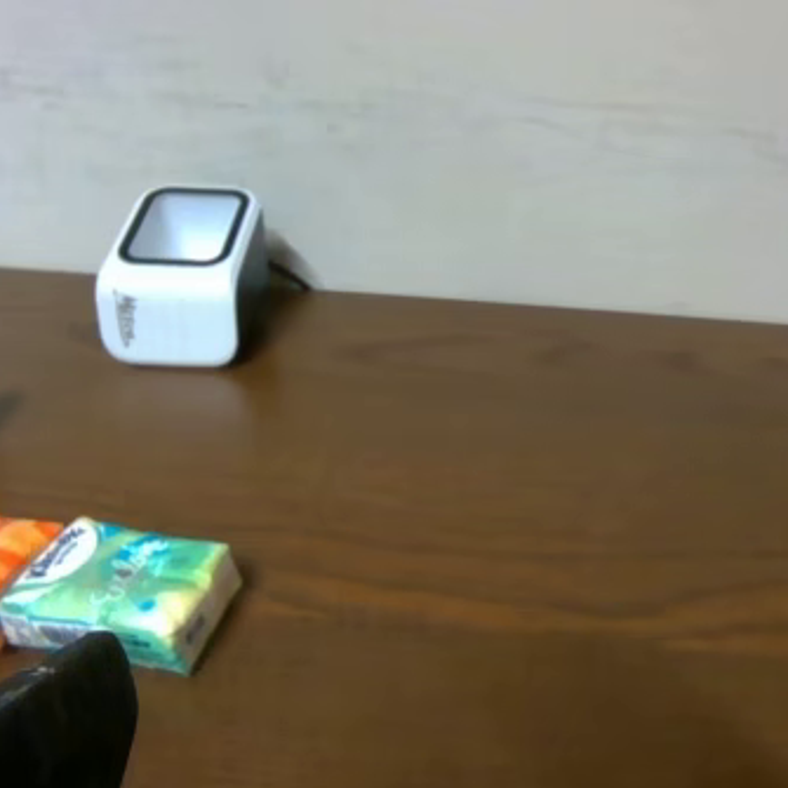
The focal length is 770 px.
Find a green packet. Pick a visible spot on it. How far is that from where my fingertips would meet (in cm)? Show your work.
Where the fingertips would meet: at (506, 700), depth ≈ 9.5 cm
Green packet: at (135, 584), depth ≈ 28.6 cm
Ahead = object depth − fingertip depth = 28.6 − 9.5 = 19.1 cm
Right of the fingertips ≈ -14.0 cm
Down from the fingertips ≈ 2.7 cm
Distance = √(ahead² + right² + down²) = √(19.1² + (-14.0)² + 2.7²) = 23.8 cm
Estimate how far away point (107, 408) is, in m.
0.449
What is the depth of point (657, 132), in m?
0.523
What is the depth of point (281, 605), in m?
0.322
